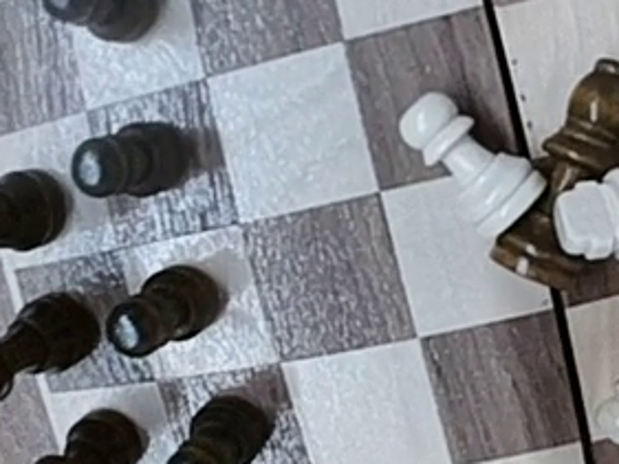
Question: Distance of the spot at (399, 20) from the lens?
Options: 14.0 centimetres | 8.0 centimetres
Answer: 14.0 centimetres

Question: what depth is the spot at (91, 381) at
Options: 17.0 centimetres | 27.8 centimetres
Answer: 17.0 centimetres

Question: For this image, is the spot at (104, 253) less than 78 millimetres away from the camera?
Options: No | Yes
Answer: No

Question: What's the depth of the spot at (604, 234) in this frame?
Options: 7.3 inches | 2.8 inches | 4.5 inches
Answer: 4.5 inches

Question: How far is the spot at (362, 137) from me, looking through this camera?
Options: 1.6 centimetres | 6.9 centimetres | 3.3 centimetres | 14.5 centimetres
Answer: 14.5 centimetres

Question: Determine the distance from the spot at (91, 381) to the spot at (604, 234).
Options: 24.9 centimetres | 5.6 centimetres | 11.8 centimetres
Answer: 11.8 centimetres

